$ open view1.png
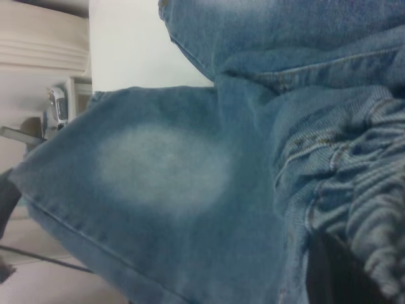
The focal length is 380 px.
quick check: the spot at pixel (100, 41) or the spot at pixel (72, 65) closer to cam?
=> the spot at pixel (100, 41)
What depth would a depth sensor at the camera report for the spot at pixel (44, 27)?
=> around 97.0 centimeters
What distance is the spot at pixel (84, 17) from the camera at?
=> around 107.7 centimeters
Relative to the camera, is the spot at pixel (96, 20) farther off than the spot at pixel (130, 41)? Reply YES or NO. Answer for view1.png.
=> YES
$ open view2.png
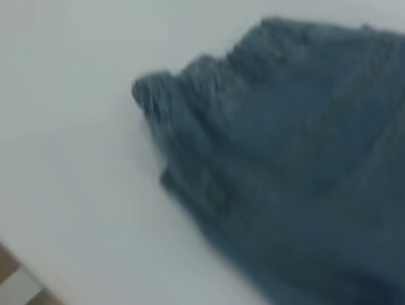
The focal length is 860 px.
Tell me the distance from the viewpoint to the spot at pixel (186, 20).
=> around 71.1 centimeters
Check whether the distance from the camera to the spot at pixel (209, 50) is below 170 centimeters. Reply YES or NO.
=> YES
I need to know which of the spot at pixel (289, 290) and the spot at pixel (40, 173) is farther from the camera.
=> the spot at pixel (40, 173)
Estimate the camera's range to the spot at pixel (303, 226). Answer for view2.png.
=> around 53.8 centimeters
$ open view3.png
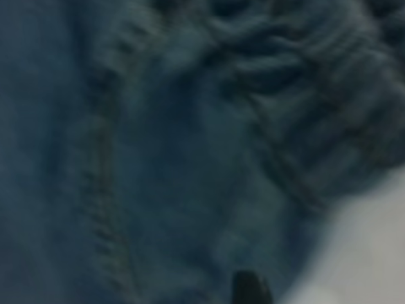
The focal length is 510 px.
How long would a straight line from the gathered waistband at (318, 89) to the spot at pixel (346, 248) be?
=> around 5.5 centimeters
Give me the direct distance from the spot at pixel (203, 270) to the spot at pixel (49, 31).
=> around 10.2 centimeters
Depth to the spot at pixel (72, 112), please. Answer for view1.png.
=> around 178.7 centimeters
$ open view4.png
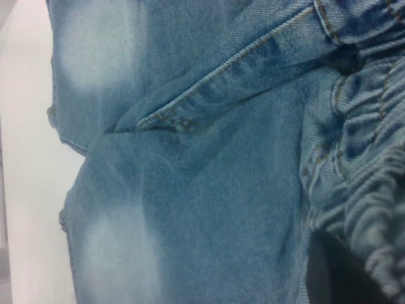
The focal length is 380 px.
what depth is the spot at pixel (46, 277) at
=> around 67.0 centimeters
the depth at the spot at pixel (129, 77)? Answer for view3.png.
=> around 17.9 centimeters
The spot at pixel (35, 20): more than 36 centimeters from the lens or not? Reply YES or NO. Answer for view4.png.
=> YES
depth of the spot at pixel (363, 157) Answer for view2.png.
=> around 56.7 centimeters
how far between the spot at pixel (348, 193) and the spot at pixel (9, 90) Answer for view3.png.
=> around 12.6 centimeters
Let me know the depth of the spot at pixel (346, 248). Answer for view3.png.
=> around 17.8 centimeters
